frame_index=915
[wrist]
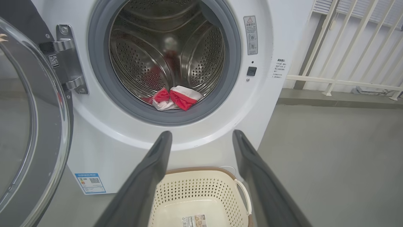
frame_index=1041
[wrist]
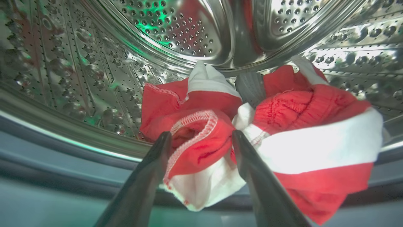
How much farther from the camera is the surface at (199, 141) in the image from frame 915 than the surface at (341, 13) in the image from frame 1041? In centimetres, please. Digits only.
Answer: 25.3
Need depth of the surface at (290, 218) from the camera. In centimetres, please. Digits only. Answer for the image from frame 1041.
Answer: 5.3
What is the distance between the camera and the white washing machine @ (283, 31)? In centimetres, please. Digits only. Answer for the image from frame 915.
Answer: 33.5
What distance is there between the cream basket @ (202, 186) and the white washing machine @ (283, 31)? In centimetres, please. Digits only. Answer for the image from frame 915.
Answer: 52.5
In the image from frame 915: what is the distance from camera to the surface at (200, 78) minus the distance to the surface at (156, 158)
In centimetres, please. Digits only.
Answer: 66.2
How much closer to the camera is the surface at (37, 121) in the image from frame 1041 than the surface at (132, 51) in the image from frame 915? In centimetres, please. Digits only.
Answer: 53.4
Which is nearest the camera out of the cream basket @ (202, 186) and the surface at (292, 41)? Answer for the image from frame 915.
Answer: surface at (292, 41)
